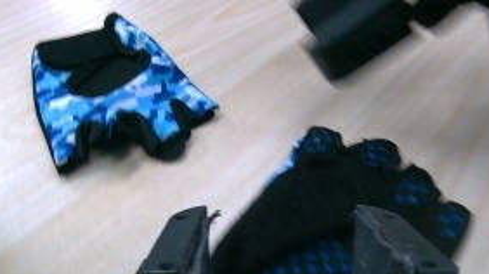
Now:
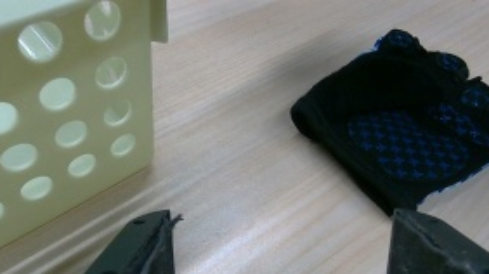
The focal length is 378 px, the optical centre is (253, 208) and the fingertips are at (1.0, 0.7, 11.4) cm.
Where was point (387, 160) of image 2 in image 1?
out of view
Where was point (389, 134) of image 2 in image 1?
out of view
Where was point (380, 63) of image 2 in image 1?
[295, 185]
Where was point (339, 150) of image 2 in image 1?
out of view
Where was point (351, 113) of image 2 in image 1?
[266, 260]
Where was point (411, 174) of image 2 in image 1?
out of view
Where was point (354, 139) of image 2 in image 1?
out of view
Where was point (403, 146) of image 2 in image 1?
out of view
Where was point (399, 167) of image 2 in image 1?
out of view
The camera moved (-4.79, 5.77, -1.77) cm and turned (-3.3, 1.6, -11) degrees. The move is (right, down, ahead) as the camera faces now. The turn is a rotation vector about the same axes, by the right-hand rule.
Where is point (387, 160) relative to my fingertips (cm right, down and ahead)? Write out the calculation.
Match in image 1: out of view, so can't triangulate
Estimated depth ~ 16.3 cm
Right of the camera = (x - centre x) * depth / focal length = (387 - 253) * 16.3 / 378 = 5.8 cm
Down from the camera = (y - centre y) * depth / focal length = (160 - 208) * 16.3 / 378 = -2.1 cm
Offset = (right, down, depth) - fingertips = (5.8, -2.1, 16.3) - (1.0, 0.7, 11.4) = (4.8, -2.8, 4.9) cm
If I closed now, would that point be between the fingertips? no
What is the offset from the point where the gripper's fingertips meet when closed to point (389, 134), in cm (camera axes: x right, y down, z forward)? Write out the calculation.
Match in image 1: out of view, so can't triangulate
Estimated depth ~ 17.2 cm
Right of the camera = (x - centre x) * depth / focal length = (389 - 253) * 17.2 / 378 = 6.2 cm
Down from the camera = (y - centre y) * depth / focal length = (134 - 208) * 17.2 / 378 = -3.4 cm
Offset = (right, down, depth) - fingertips = (6.2, -3.4, 17.2) - (1.0, 0.7, 11.4) = (5.2, -4.1, 5.8) cm
If I closed now, would that point be between the fingertips? no
